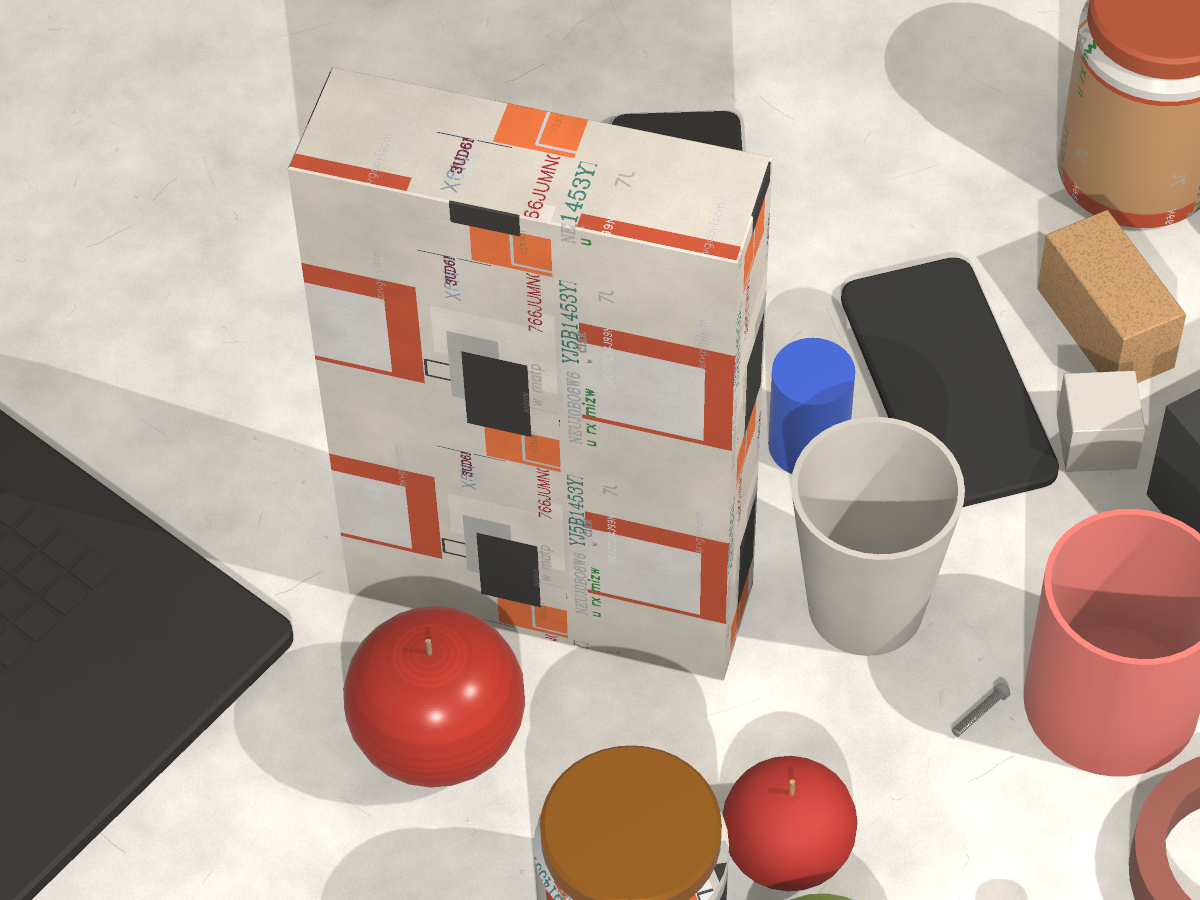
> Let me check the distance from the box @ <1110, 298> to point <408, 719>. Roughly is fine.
0.4 m
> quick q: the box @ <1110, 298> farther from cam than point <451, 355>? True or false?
true
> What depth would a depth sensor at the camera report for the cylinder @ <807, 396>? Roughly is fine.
1.5 m
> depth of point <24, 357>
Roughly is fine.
1.6 m
